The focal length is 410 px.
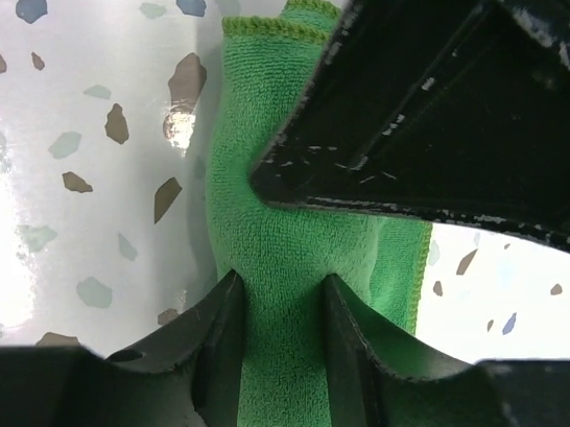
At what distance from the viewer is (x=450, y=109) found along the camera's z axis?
0.086 m

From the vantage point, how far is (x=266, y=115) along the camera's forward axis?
4.82 inches

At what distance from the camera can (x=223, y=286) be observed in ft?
0.403

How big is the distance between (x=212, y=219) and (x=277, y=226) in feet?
0.081

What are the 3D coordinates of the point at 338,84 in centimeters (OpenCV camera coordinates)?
(1.3, -3.1, 9.8)

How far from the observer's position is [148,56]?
0.478 feet

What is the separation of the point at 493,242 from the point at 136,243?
0.627ft

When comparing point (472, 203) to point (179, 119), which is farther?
point (179, 119)

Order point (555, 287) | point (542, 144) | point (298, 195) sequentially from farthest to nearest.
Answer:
point (555, 287) > point (298, 195) > point (542, 144)

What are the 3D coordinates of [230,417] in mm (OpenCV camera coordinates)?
(-13, 49, 96)

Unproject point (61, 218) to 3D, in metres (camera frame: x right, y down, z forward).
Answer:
(-0.080, 0.002, 0.145)

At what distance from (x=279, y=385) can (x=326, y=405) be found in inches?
0.73

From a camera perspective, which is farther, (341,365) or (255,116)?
(255,116)

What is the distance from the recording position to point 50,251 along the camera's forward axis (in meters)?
0.146

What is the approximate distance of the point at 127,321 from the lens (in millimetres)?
162

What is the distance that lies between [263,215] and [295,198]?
0.013 metres

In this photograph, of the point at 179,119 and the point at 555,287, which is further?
the point at 555,287

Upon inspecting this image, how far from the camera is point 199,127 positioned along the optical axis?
157 mm

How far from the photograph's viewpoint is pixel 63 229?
5.76 inches

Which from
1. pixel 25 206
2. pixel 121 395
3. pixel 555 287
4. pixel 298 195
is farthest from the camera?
pixel 555 287

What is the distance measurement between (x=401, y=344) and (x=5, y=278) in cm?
13.6

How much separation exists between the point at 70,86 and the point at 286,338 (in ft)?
0.361

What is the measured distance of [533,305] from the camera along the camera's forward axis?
25.8 centimetres
